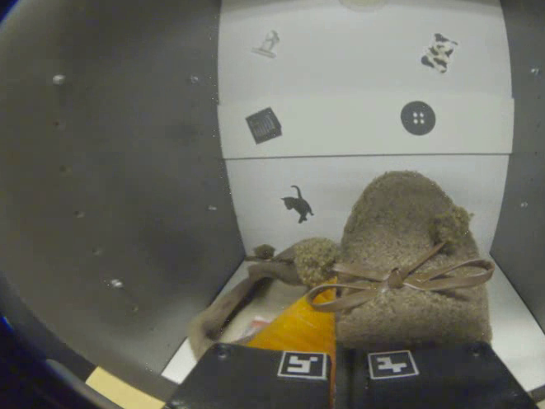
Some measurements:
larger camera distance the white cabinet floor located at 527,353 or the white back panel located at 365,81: the white back panel
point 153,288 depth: 8.3 inches
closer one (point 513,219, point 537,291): point 537,291
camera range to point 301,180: 11.9 inches
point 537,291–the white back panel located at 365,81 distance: 12.2 inches
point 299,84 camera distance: 10.3 inches
